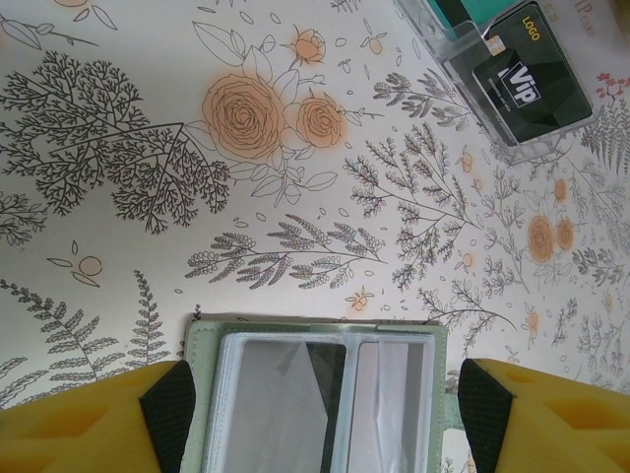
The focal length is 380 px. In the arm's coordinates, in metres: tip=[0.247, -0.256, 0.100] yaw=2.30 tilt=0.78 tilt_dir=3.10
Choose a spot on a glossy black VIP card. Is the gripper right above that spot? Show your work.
Glossy black VIP card: at (528, 81)
Where the gripper would land: (213, 331)
Gap right in the picture ≈ 0.192 m
Gap up in the picture ≈ 0.144 m
Picture right, in the arm's axes = (cos(yaw), sin(yaw)) = (cos(2.30), sin(2.30)) = (-0.666, 0.746)
Picture up, in the arm's axes = (-sin(yaw), cos(yaw)) = (-0.746, -0.666)
Move = gap right · picture right + gap up · picture up = 0.192 · (-0.666, 0.746) + 0.144 · (-0.746, -0.666) = (-0.235, 0.047) m
Goal = tip + move = (0.247, -0.256) + (-0.235, 0.047) = (0.012, -0.209) m
Distance to move = √((-0.235)² + 0.047²) = 0.240 m
Lined up (within 0.02 m)? 0.240 ≥ 0.02, so no
